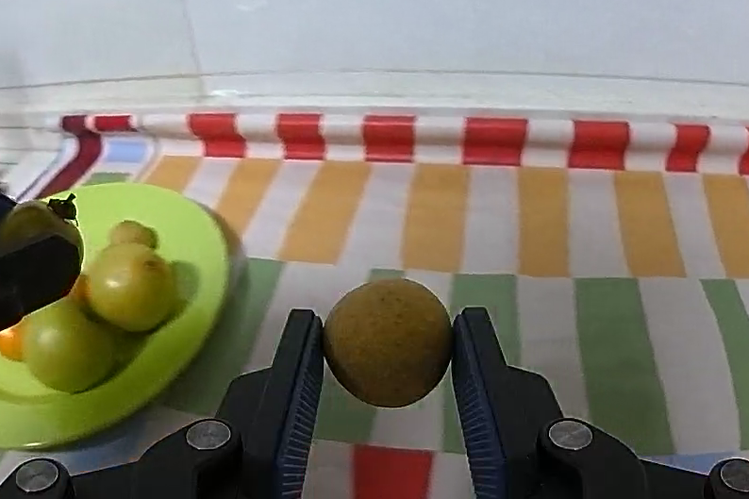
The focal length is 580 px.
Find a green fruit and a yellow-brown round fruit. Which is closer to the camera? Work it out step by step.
Green fruit: pixel (66, 347), depth ~ 23.9 cm
Yellow-brown round fruit: pixel (386, 343), depth ~ 11.0 cm
Comparison: 11.0 < 23.9
Closer: yellow-brown round fruit
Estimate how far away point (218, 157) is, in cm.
44.9
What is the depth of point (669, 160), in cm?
38.5
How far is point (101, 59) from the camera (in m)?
0.445
